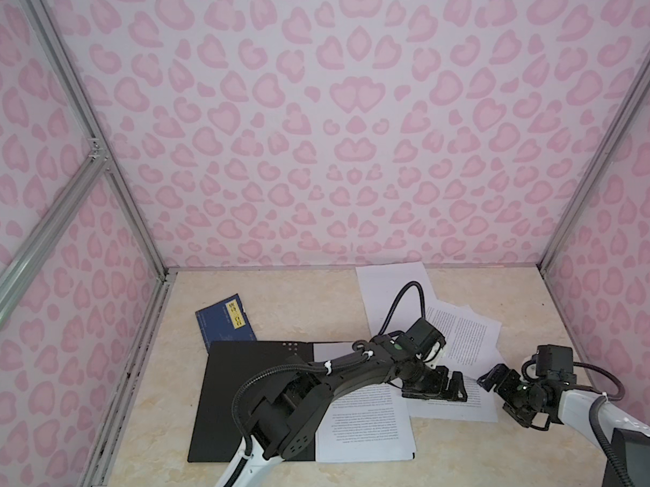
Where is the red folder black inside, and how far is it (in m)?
(228, 357), 1.042 m
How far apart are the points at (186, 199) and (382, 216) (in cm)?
53.8
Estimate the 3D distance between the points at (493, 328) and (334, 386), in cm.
65.4
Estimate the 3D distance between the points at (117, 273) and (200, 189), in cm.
31.0
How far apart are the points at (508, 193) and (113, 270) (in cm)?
105.8
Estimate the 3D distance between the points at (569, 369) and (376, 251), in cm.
63.6
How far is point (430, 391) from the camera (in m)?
0.837
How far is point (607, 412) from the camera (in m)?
0.553
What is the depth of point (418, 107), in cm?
91.2
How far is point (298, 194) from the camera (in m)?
1.079
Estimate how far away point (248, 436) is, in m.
0.608
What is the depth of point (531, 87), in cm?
87.6
